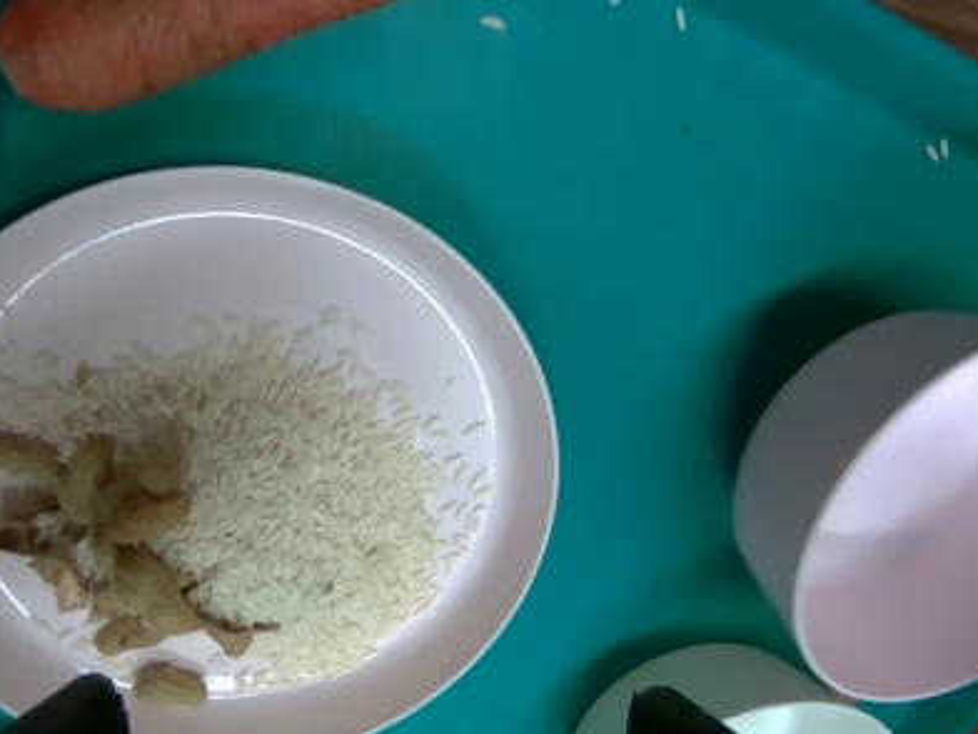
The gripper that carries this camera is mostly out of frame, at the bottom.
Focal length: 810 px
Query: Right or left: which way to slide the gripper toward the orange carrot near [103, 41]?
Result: Hmm, left.
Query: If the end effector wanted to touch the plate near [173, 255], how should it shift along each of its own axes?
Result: Shift 5.3 centimetres to the left, 2.1 centimetres up and 13.8 centimetres forward.
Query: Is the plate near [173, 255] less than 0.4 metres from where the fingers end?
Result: yep
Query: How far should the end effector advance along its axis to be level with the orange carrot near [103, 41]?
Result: 11.6 centimetres in the pointing direction.
